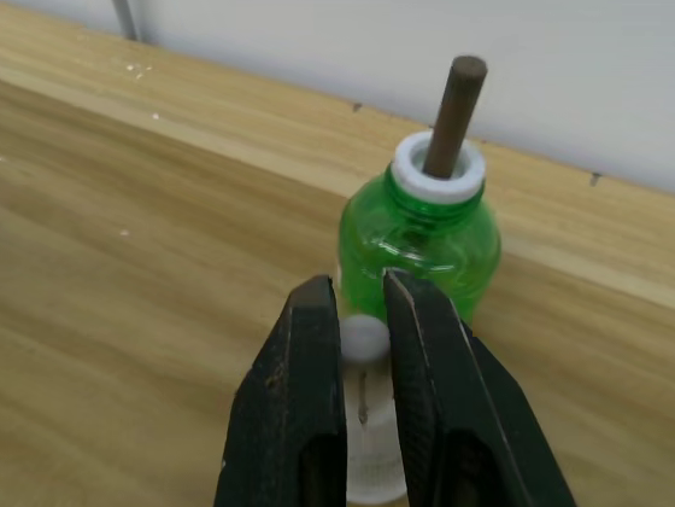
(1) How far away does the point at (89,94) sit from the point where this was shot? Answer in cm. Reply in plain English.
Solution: About 20.6 centimetres from the camera.
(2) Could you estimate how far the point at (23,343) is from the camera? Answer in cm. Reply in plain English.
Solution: Its depth is about 13.6 centimetres.
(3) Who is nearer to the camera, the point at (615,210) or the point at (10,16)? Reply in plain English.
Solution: The point at (615,210), by the look of it.
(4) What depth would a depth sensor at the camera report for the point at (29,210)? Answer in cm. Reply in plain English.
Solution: That's 16.6 centimetres.
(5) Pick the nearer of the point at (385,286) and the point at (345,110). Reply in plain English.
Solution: The point at (385,286), I think.
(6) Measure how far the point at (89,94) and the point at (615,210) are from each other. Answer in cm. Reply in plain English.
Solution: Estimated: 22.8 centimetres.
